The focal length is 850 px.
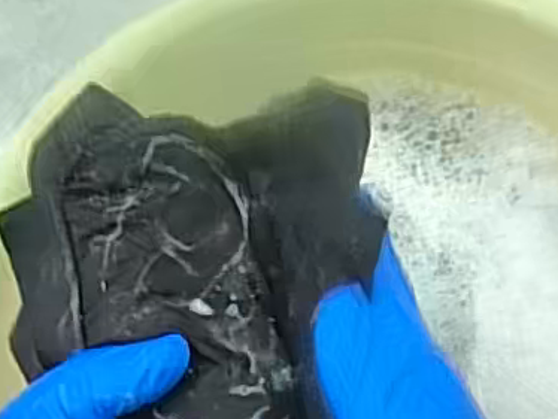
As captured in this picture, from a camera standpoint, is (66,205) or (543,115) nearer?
(66,205)

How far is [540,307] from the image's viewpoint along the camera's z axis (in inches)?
18.40

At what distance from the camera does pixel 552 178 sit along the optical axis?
48.8 centimetres

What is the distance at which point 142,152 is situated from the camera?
0.921ft

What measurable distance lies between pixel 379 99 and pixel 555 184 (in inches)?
4.55

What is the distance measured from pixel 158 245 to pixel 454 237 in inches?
10.05

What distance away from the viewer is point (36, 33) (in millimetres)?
1009

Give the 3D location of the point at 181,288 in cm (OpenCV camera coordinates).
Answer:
(-3.1, 2.6, 27.3)

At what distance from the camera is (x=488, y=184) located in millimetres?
494

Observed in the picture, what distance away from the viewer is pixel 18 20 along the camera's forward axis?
1.010 meters

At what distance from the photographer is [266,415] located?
0.264m

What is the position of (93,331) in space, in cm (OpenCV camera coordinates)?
(-6.1, 4.0, 28.1)

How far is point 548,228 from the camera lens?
481mm

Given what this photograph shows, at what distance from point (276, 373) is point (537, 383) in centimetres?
23.9

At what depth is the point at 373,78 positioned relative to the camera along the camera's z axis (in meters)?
0.512

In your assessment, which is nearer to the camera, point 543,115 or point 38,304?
point 38,304

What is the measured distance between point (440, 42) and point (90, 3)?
0.591 metres

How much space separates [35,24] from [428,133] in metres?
0.642

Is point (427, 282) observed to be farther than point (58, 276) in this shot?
Yes

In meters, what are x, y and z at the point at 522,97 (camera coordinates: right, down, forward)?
(0.145, -0.066, 0.503)
